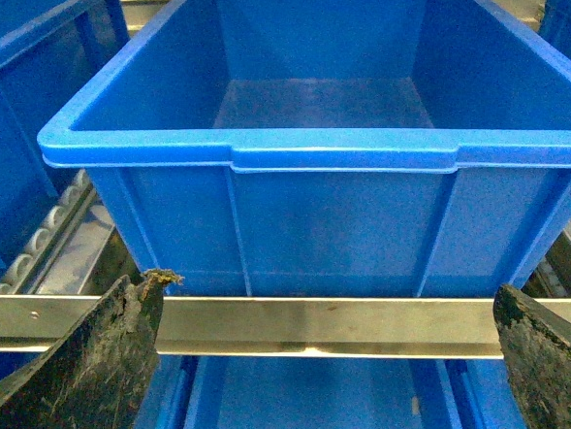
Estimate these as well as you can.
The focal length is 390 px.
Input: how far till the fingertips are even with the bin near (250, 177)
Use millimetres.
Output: 126
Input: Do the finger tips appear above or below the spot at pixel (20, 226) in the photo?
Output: below
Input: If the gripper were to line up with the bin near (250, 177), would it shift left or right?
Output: left
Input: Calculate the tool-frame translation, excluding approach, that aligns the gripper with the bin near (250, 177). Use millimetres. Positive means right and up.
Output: [-35, -28]
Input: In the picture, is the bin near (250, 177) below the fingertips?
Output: no
